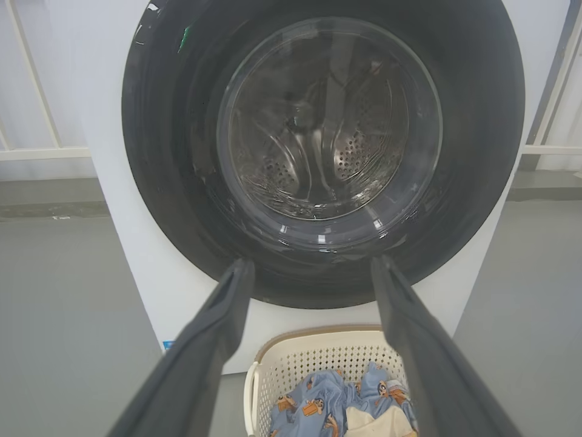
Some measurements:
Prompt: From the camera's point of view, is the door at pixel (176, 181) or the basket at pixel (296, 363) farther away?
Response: The basket

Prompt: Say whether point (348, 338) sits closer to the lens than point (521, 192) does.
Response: Yes

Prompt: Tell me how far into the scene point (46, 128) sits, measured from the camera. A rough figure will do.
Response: 114 cm

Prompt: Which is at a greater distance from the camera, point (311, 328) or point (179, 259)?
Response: Point (311, 328)

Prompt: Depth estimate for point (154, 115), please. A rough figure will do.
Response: 33 cm

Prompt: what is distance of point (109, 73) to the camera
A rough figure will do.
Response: 33 cm

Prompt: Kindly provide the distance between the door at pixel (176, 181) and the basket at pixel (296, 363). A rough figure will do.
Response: 38 cm

